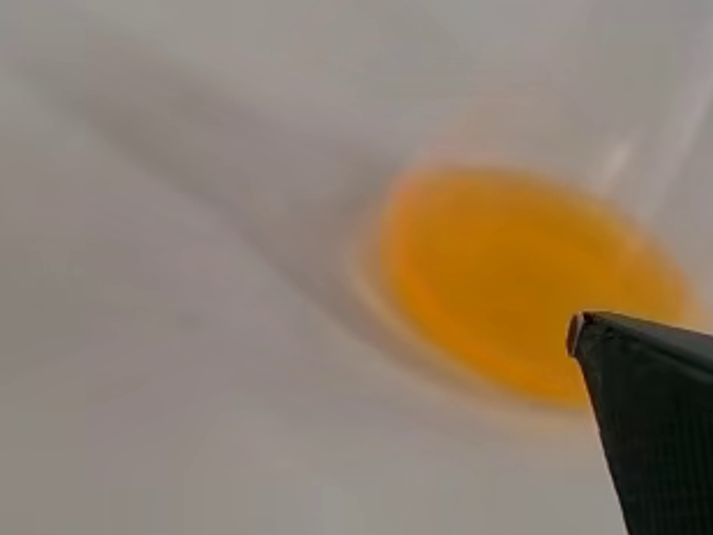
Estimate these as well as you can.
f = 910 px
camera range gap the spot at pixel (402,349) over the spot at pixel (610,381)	15.8 centimeters
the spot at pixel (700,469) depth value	8.1 centimeters
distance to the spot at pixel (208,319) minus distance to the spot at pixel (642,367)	15.7 centimeters
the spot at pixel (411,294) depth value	27.3 centimeters
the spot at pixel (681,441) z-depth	8.4 centimeters
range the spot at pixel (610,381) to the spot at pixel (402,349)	15.9 centimeters
